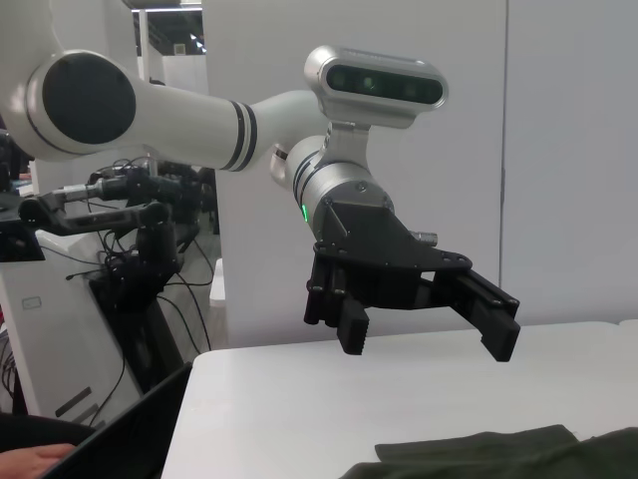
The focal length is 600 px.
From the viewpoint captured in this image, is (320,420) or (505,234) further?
(505,234)

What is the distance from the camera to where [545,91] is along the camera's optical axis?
2.689 feet

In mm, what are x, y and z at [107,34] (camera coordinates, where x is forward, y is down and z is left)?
(2645, -899, 943)

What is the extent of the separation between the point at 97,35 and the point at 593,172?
2.323 metres

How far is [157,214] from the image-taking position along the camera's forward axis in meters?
1.490

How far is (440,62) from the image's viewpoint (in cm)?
80.4

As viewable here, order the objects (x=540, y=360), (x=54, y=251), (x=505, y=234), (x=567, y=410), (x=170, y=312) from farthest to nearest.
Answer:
(x=170, y=312) > (x=54, y=251) > (x=505, y=234) > (x=540, y=360) > (x=567, y=410)

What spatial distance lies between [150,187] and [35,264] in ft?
1.479

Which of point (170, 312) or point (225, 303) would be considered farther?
point (170, 312)

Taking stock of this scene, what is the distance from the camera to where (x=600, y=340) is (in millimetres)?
795

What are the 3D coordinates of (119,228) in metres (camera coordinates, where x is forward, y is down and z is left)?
(1.502, -0.034, 0.508)

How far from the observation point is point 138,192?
1.514 metres

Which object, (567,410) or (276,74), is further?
(276,74)

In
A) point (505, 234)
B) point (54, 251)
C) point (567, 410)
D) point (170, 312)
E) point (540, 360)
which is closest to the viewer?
point (567, 410)

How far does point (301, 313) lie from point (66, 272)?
1.114 metres

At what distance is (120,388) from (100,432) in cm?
133.6

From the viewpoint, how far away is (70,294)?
175.8 cm

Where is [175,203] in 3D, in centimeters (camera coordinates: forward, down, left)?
(154.7, -9.9, 38.0)

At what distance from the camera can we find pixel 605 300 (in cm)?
89.0

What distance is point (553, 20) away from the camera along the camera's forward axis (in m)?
0.800

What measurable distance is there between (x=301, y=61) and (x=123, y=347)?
1.351 m

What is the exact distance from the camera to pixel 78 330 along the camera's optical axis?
1787 mm

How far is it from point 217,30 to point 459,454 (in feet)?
1.889
